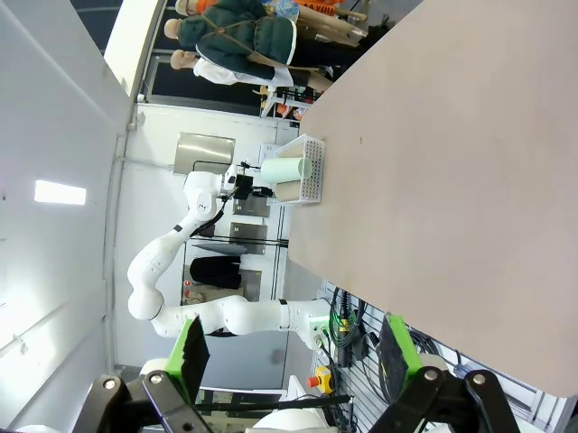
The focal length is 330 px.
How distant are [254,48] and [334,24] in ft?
2.481

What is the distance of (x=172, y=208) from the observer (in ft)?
13.556

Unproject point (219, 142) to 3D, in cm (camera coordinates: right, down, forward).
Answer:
(-95.7, -115.8, 427.0)

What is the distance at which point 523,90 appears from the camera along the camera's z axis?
0.296 m

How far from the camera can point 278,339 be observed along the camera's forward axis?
414.5 centimetres

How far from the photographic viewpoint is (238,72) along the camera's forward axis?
2068mm

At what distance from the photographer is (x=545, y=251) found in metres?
0.270

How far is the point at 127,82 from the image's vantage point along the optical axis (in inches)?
140.68

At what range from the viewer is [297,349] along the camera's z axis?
372.7 cm

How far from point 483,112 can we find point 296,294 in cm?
373.2

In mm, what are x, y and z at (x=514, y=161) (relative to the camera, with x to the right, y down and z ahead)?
(263, -77, 318)

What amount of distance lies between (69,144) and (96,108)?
0.624 metres

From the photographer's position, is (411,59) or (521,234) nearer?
(521,234)

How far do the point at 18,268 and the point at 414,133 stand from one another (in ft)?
7.949

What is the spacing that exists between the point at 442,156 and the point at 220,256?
157.89 inches

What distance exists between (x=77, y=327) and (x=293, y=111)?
10.793 feet

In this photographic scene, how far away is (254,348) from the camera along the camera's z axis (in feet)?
13.394

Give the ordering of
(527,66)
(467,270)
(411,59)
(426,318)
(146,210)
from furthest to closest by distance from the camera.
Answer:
(146,210), (411,59), (426,318), (467,270), (527,66)

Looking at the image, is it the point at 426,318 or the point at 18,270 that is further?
the point at 18,270

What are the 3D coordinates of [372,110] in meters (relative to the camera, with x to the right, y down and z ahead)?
(0.185, -0.264, 0.692)

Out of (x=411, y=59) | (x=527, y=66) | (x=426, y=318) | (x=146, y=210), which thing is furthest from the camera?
(x=146, y=210)

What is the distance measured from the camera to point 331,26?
221.0 centimetres

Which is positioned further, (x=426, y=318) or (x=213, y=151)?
(x=213, y=151)
